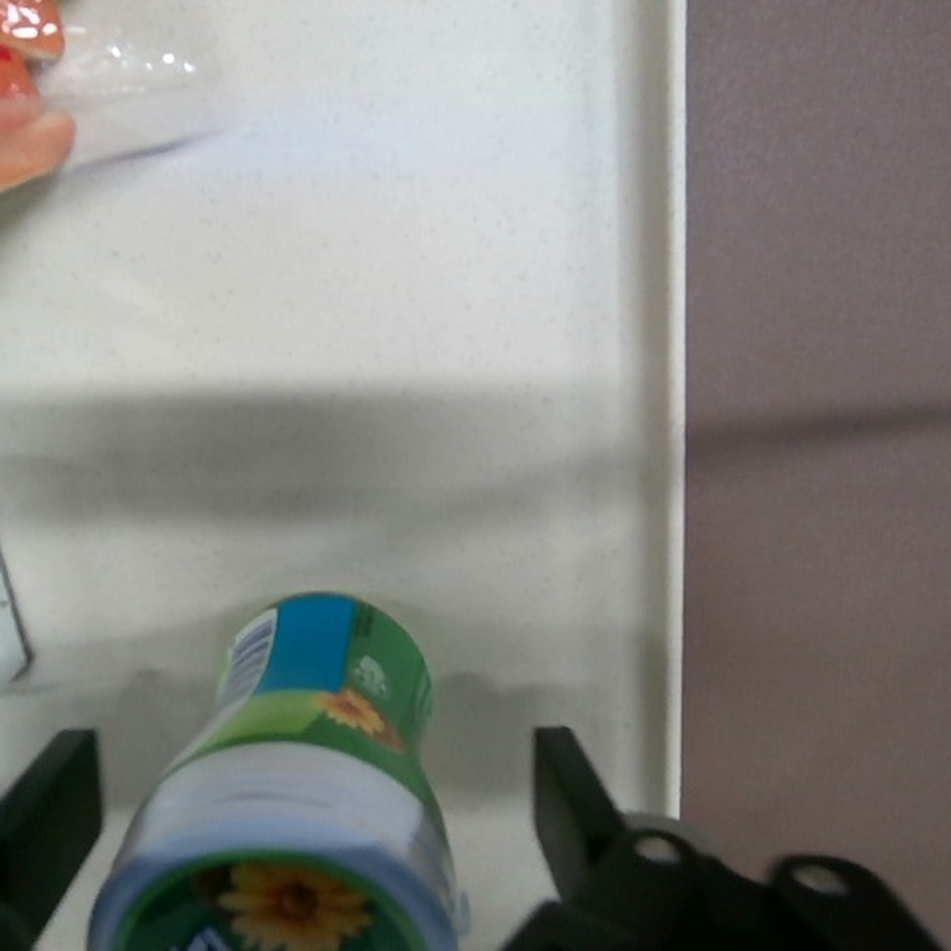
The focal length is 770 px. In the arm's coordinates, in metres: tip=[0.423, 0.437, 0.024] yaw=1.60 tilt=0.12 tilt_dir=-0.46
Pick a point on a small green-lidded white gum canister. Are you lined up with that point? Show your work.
Small green-lidded white gum canister: at (290, 833)
Spot straight below the gripper: (323, 738)
Error right in the picture: about 0.001 m
Error up in the picture: about 0.016 m (as if seen from straight overhead; perspective puts the point's pixel below the landing spot)
Picture right, in the arm's axes = (cos(yaw), sin(yaw)) = (cos(1.60), sin(1.60)) = (-0.029, 1.000)
Picture up, in the arm's axes = (-sin(yaw), cos(yaw)) = (-1.000, -0.029)
Move = error right * picture right + error up * picture up = 0.001 * (-0.029, 1.000) + 0.016 * (-1.000, -0.029) = (-0.016, 0.001) m
New position = tip + move = (0.423, 0.437) + (-0.016, 0.001) = (0.407, 0.438) m
Length of the move = sqrt((-0.016)^2 + 0.001^2) = 0.016 m
Lined up (within 0.02 m)? 0.016 < 0.02, so yes
